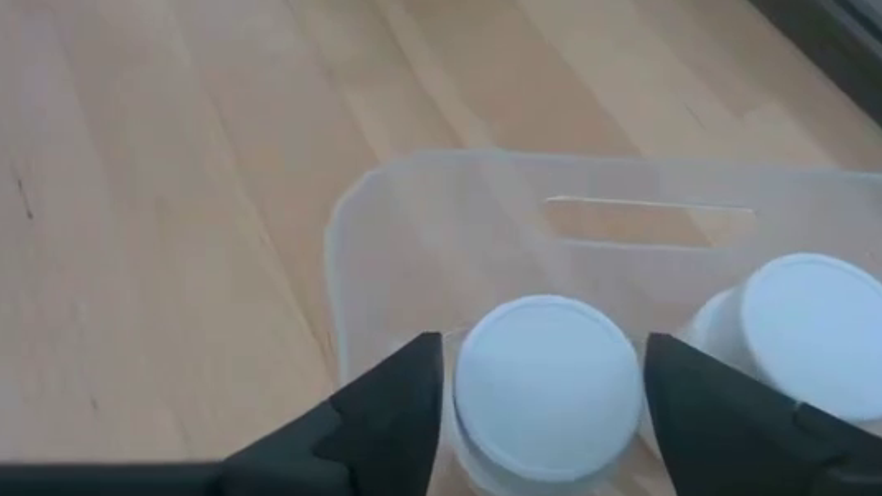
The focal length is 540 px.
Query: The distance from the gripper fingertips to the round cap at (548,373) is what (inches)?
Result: roughly 0.4 inches
